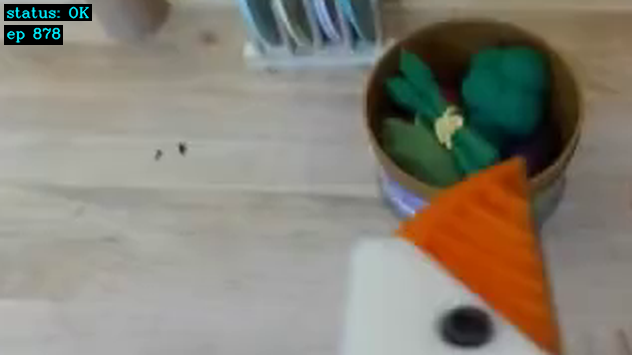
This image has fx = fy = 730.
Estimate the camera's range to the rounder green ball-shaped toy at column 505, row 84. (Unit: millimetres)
451
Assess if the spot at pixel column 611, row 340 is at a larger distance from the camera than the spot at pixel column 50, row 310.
no
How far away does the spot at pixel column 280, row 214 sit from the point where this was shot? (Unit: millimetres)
547
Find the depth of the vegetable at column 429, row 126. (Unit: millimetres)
485
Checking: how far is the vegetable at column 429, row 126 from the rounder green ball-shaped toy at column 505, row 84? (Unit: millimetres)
61
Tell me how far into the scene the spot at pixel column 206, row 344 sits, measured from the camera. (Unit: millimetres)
509
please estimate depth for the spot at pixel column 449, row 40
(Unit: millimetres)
494
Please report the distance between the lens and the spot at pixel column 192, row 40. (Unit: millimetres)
646
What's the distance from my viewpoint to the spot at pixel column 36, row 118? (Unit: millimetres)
632
